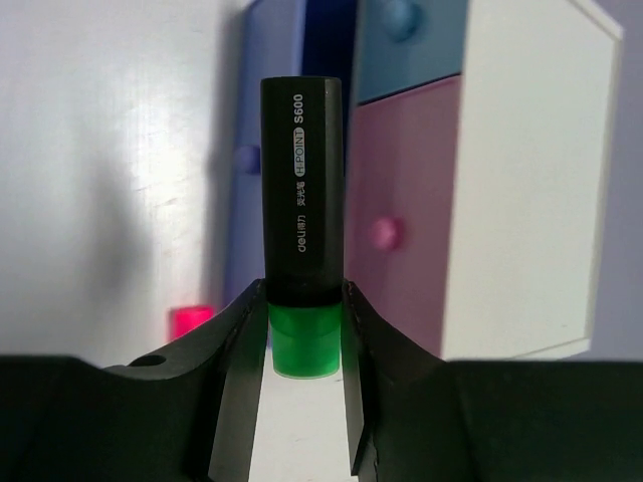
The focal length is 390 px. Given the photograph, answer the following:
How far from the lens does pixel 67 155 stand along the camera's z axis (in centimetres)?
22.5

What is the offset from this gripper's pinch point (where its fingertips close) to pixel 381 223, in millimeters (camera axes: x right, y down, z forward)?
(38, -29, 62)

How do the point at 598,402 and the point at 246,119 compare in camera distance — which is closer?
the point at 598,402

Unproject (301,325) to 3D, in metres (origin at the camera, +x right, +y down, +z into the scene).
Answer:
(-0.007, 0.028, 0.138)

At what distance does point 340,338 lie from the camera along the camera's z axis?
0.149m

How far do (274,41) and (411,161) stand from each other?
0.118 m

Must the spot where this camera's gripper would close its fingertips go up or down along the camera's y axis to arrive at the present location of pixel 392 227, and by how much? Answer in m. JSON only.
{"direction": "up", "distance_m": 0.027}

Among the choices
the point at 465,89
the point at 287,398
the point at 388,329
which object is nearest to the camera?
the point at 388,329

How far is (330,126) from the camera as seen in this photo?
123mm

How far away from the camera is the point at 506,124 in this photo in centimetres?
20.5

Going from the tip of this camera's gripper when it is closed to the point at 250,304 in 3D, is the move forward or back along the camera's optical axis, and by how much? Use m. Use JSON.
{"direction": "back", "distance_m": 0.032}

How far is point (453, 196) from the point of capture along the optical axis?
18.2 centimetres

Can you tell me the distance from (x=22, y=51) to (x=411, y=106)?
210mm

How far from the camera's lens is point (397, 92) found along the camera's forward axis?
0.680 feet

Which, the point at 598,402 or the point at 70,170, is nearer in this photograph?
the point at 598,402

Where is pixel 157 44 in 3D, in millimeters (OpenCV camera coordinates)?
(-105, -129, 248)

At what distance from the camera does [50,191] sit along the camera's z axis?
8.76 inches

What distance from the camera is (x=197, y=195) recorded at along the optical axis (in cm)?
27.1

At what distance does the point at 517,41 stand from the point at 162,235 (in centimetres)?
23.9

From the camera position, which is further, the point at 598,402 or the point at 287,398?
the point at 287,398

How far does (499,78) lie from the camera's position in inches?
7.79

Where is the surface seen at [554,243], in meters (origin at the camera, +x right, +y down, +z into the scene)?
(0.146, -0.002, 0.245)

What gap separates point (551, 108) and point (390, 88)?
0.334 ft

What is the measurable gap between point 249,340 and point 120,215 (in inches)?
6.98

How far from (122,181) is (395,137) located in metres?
0.168

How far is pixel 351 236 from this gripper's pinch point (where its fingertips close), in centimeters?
9.3

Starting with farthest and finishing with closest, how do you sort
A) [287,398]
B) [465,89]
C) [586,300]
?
[287,398] → [586,300] → [465,89]
